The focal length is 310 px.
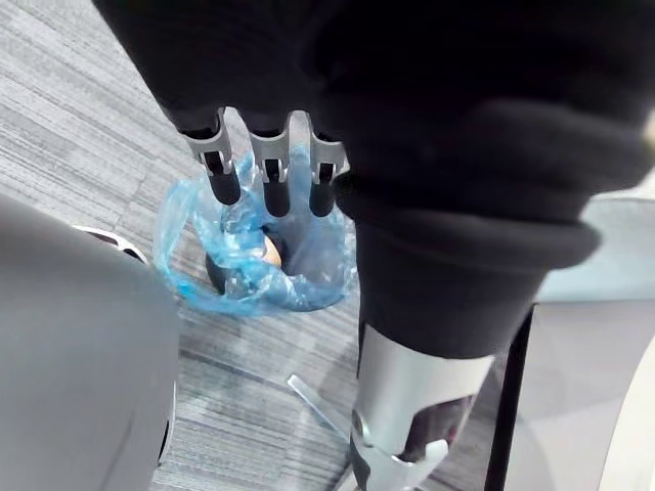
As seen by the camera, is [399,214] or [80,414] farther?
[80,414]

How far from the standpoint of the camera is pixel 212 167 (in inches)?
5.78

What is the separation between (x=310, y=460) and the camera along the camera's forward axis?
2.048 feet

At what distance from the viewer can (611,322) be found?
0.805m

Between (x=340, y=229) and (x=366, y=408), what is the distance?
1.180 feet

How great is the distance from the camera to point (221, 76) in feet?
0.232

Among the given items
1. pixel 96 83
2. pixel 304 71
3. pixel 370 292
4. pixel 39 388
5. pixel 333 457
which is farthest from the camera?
pixel 333 457

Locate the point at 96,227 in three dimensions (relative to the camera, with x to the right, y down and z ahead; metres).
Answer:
(-0.381, -0.044, 0.495)

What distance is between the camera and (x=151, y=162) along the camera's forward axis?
1.777 feet

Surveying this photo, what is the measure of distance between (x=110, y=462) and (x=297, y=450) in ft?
1.806

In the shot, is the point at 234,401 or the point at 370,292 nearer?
the point at 370,292

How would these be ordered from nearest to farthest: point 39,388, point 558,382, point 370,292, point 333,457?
1. point 370,292
2. point 39,388
3. point 333,457
4. point 558,382

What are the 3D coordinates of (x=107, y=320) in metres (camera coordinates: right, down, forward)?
(-0.105, 0.030, 0.143)

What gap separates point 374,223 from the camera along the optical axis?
67mm

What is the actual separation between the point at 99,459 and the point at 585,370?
3.367 feet

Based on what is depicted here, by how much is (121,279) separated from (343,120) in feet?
0.488

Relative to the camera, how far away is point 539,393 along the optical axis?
2.857ft

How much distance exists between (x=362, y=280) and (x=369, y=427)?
0.054 meters

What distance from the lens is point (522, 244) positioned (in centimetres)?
5.9

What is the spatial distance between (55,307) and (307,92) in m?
0.123

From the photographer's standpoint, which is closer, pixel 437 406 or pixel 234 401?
pixel 437 406

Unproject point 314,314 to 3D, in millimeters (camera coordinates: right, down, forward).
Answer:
(-46, 128, 664)

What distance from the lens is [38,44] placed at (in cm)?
48.5
